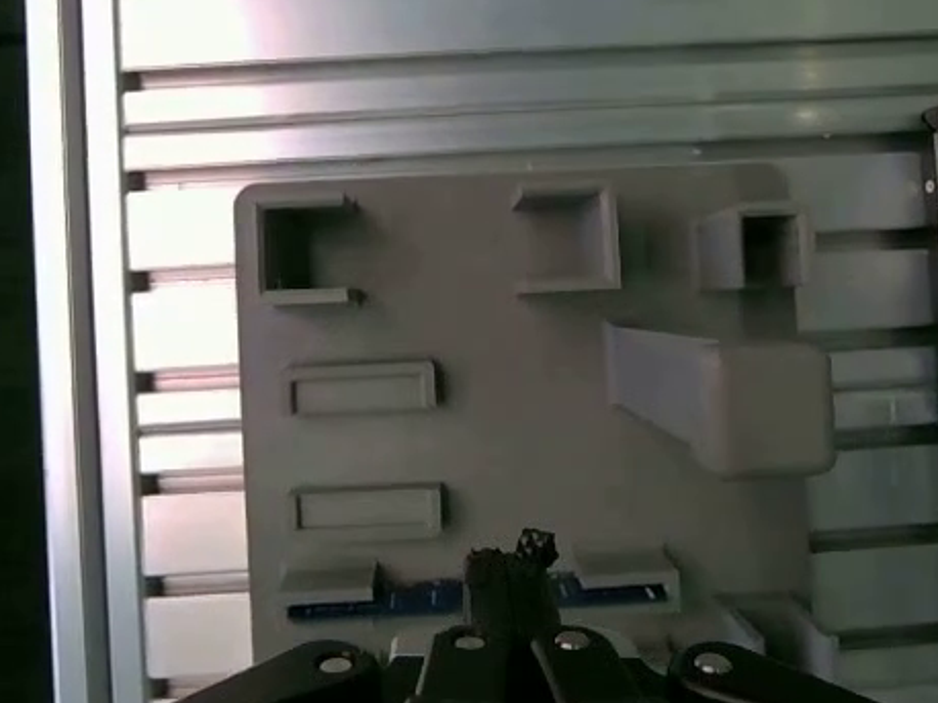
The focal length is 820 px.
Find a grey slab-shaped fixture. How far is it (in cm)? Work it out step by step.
Position in the image: (750, 404)
Endpoints: (711, 471), (724, 342)
Apparent span = √((724 - 711)² + (471 - 342)²) = 130 px
Physical span ≈ 2.9 cm
Distance = focal length · physical span / apparent span = 820 · 2.9 / 130 = 18.3 cm
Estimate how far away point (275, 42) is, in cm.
32.4
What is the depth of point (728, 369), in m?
0.177
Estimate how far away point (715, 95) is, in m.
0.327
